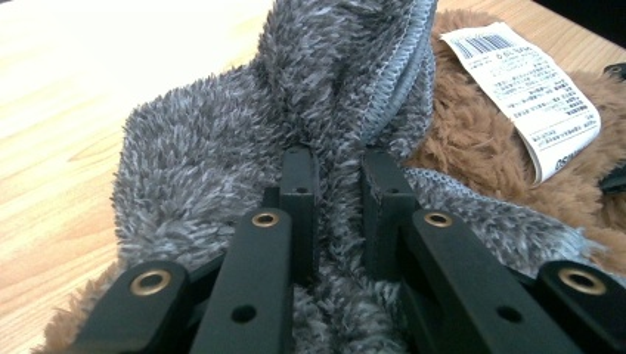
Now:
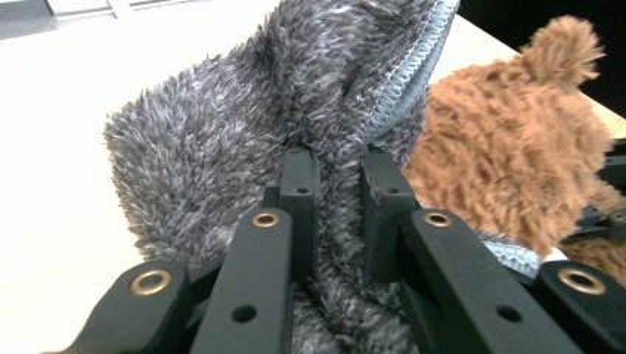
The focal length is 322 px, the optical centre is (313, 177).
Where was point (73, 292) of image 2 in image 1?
out of view
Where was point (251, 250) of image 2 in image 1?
on the gripper
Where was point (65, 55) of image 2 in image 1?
out of view
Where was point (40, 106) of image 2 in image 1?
out of view
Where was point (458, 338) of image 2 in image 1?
on the gripper
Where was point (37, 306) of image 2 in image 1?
out of view
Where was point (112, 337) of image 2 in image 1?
on the gripper
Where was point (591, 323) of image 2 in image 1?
on the gripper
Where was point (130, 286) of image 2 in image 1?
on the gripper
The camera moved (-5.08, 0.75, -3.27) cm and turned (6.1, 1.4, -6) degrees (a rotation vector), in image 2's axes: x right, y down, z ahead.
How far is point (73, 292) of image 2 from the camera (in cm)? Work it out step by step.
In image 1: out of view, so can't triangulate
Depth ≈ 19.0 cm
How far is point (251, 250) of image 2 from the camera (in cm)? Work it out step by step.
In image 1: it moves with the camera, so can't triangulate
Depth ≈ 6.7 cm
